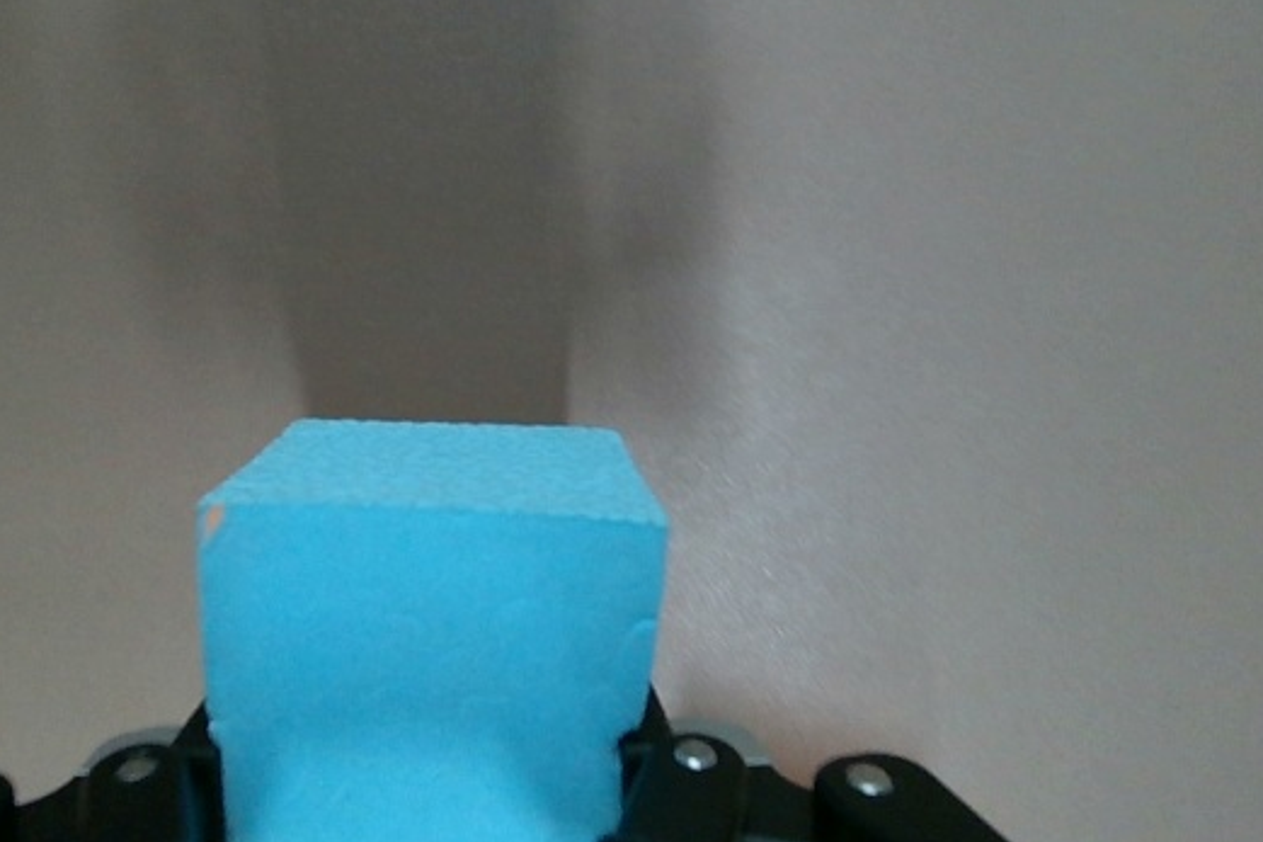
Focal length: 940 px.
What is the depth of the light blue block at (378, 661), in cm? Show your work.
True size ≈ 5.5 cm
Opposite edges: (207, 661), (650, 661)
Apparent size = 650 − 207 = 443 px
Depth = focal length × true size ÷ apparent size = 940 × 5.5 ÷ 443 = 11.7 cm
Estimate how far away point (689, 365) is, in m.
0.219
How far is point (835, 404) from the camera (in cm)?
21.7
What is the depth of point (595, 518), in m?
0.114
